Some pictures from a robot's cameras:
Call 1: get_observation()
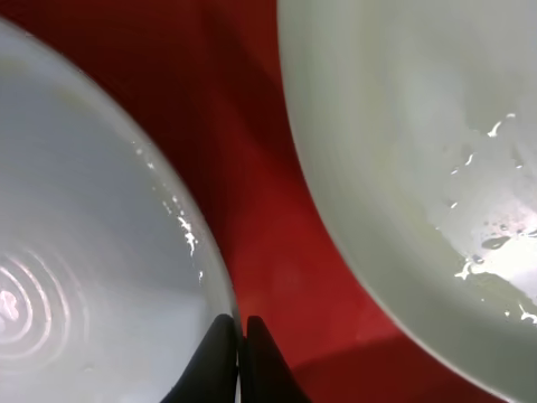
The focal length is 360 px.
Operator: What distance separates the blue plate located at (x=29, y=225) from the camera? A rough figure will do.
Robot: Depth: 0.11 m.
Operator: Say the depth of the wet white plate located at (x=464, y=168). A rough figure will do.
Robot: Roughly 0.09 m from the viewpoint.
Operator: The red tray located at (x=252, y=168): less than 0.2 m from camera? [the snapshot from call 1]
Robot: Yes
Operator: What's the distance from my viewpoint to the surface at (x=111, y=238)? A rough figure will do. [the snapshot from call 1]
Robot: 0.11 m.
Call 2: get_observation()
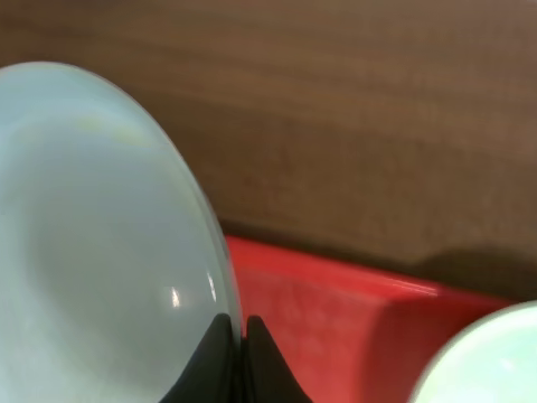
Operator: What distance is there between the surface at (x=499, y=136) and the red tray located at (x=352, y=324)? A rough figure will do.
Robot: About 0.18 m apart.
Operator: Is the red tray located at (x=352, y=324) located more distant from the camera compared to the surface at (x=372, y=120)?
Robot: No
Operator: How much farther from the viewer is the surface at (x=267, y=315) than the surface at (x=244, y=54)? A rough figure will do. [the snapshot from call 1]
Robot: The surface at (x=267, y=315) sits 0.02 m further back.
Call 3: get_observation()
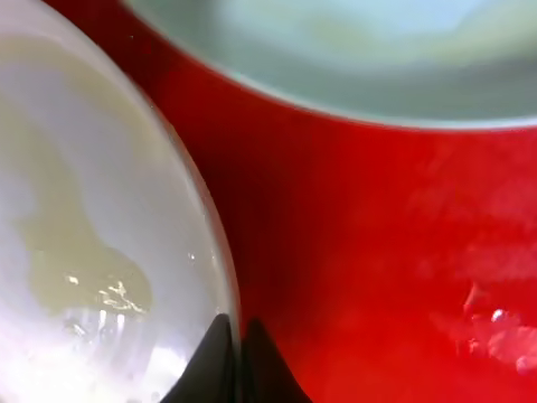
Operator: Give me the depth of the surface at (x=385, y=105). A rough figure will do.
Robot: 0.08 m, roughly.
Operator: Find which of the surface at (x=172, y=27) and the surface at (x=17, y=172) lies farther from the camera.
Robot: the surface at (x=17, y=172)
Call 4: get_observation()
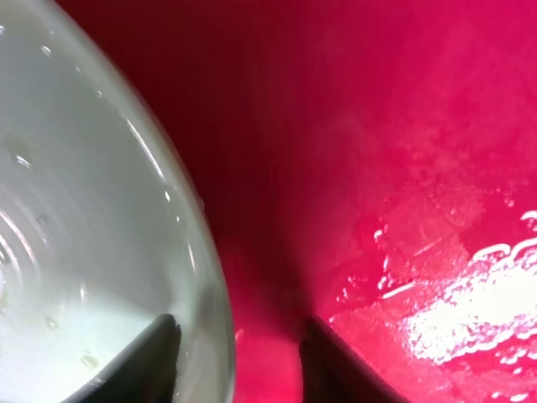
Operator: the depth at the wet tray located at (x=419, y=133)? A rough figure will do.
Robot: Close to 0.08 m.
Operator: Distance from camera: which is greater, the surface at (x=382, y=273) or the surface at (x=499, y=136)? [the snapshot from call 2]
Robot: The surface at (x=499, y=136) is more distant.
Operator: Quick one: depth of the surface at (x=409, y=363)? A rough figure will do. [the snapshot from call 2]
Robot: Maybe 0.23 m.
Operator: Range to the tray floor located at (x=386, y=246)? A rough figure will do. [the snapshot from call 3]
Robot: It's about 0.10 m away.
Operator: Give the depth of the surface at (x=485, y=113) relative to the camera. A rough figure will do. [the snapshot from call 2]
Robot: It's about 0.29 m away.
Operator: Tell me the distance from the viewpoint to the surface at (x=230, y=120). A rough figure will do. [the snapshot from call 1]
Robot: Somewhere near 0.09 m.
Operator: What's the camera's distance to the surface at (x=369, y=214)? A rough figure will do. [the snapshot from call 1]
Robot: Close to 0.09 m.
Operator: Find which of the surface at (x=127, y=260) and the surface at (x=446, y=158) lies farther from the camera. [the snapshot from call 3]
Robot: The surface at (x=127, y=260) is the more distant one.
